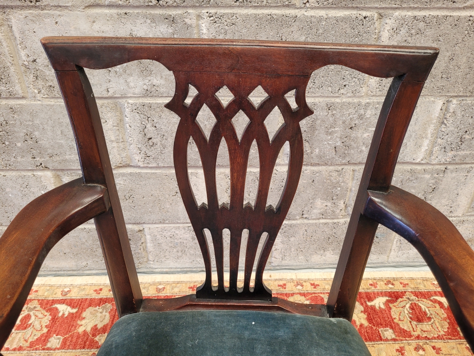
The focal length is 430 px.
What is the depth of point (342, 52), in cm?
57.6
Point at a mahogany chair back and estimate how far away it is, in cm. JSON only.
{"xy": [240, 82], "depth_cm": 60.4}
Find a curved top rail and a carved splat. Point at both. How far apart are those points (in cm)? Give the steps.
Curved top rail: pixel (240, 56), depth ≈ 58.2 cm
Carved splat: pixel (238, 146), depth ≈ 64.5 cm
Offset across the image ≈ 11.6 cm
Depth offset = 64.5 − 58.2 = 6.3 cm
Total distance = √(offset across the image² + depth offset²) = √(11.6² + 6.3²) = 13.2 cm
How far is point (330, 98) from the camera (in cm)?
93.8
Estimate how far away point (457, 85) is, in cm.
93.1
